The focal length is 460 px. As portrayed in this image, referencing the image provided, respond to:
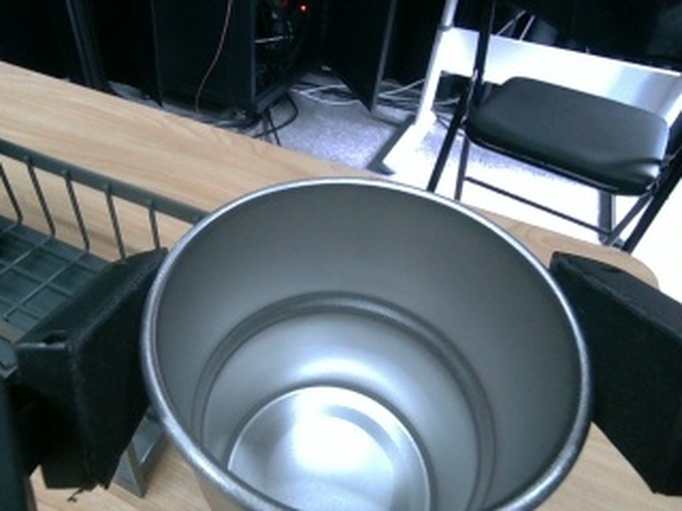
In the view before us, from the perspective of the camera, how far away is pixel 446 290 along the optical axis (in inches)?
4.35

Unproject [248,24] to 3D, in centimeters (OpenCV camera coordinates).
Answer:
(-29.8, -74.1, 146.0)

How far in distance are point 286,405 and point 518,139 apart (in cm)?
91.0

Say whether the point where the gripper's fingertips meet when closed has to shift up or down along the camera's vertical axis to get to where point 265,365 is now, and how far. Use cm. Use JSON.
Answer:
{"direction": "down", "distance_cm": 2.3}

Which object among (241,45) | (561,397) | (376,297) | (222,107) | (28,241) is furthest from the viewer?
(222,107)

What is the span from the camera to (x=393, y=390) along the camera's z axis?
129 mm

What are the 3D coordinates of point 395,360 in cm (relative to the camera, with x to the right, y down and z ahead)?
(1.4, 2.9, 12.7)

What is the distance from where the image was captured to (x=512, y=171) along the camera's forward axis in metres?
1.70

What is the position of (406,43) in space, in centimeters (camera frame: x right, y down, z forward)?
(26.7, -88.3, 194.4)

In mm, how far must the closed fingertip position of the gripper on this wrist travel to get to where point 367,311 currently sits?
17

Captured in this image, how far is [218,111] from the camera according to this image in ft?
5.79

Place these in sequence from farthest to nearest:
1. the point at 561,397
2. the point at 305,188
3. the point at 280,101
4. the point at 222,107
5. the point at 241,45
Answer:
the point at 280,101, the point at 222,107, the point at 241,45, the point at 305,188, the point at 561,397

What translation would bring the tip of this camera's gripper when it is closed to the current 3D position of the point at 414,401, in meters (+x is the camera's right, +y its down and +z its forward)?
(0.019, 0.032, 0.012)

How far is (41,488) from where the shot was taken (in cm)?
20.7

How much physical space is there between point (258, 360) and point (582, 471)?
0.22 meters

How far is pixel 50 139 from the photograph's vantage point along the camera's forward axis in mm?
427

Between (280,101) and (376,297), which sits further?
(280,101)

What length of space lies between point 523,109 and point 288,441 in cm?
103.6

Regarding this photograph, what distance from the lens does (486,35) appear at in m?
0.91

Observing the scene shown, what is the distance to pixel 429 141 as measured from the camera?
178.6 cm

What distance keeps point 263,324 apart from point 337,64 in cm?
197.2

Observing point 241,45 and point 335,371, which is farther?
point 241,45

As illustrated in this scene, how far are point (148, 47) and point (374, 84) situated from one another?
0.75 metres

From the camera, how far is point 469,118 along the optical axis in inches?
38.48

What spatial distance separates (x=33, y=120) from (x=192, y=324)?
482 mm

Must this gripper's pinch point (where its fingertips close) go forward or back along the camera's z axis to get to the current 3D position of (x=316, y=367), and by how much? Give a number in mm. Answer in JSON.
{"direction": "forward", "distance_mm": 18}

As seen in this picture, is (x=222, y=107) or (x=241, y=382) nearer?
(x=241, y=382)
